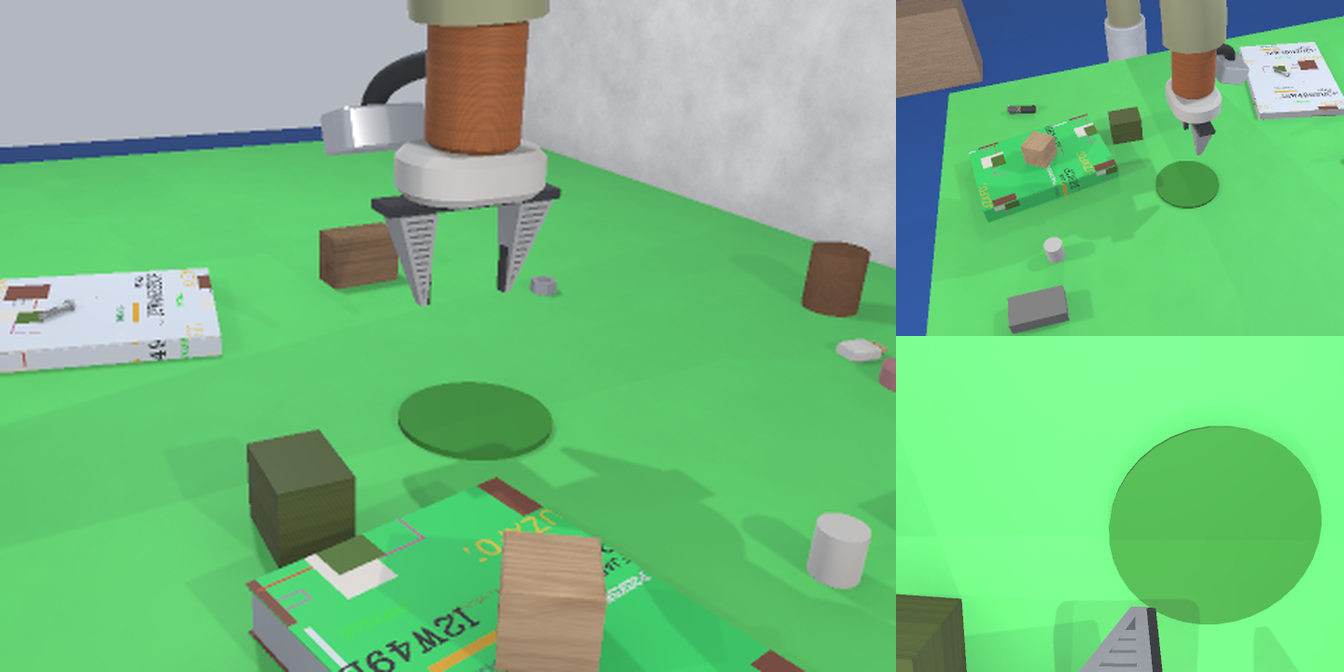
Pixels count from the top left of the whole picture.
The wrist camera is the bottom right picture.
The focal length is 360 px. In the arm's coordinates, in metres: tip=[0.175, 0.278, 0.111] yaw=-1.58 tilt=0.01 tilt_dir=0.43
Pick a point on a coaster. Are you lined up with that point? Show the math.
Coaster: at (1214, 524)
Where the gripper would land: (1201, 515)
Gap right in the picture ≈ 0.006 m
Gap up in the picture ≈ -0.005 m
Picture right, in the arm's axes = (cos(yaw), sin(yaw)) = (cos(-1.58), sin(-1.58)) = (-0.009, -1.000)
Picture up, in the arm's axes = (-sin(yaw), cos(yaw)) = (1.000, -0.009)
Move = gap right × picture right + gap up × picture up = 0.006 × (-0.009, -1.000) + (-0.005) × (1.000, -0.009) = (-0.005, -0.006) m
Goal = tip + move = (0.175, 0.278) + (-0.005, -0.006) = (0.170, 0.272) m
Distance to move = √((-0.005)² + (-0.006)²) = 0.008 m
Lined up (within 0.02 m)? 0.008 < 0.02, so yes
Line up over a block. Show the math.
Block: at (903, 637)
Where the gripper would land: (1201, 515)
Gap right in the picture ≈ -0.120 m
Gap up in the picture ≈ -0.046 m
Picture right, in the arm's axes = (cos(yaw), sin(yaw)) = (cos(-1.58), sin(-1.58)) = (-0.009, -1.000)
Picture up, in the arm's axes = (-sin(yaw), cos(yaw)) = (1.000, -0.009)
Move = gap right × picture right + gap up × picture up = -0.120 × (-0.009, -1.000) + (-0.046) × (1.000, -0.009) = (-0.045, 0.120) m
Goal = tip + move = (0.175, 0.278) + (-0.045, 0.120) = (0.130, 0.398) m
Distance to move = √((-0.045)² + 0.120²) = 0.128 m
Lined up before the move (within 0.02 m)? 0.128 ≥ 0.02, so no
